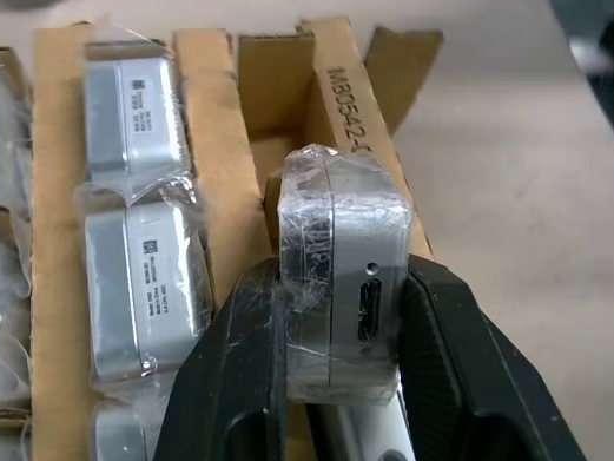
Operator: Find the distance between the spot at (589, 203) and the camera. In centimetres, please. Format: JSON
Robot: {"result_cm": 20.7}
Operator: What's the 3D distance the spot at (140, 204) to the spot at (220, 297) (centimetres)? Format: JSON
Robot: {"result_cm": 3.0}
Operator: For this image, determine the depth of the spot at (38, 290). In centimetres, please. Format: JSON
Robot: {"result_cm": 10.9}
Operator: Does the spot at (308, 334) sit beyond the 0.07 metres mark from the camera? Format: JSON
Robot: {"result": true}
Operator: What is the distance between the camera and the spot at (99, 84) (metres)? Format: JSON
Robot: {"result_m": 0.124}
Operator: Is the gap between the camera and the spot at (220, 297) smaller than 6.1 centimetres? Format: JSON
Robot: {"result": false}
